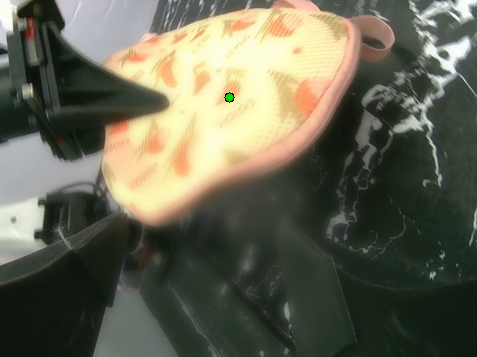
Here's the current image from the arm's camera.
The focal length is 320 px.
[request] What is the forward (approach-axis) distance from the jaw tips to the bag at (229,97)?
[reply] 7 cm
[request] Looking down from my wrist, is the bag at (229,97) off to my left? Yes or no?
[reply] no
